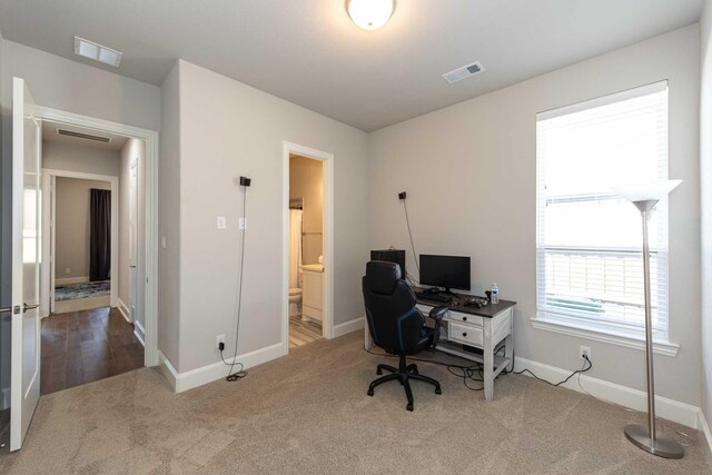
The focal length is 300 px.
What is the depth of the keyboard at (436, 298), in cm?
295.1
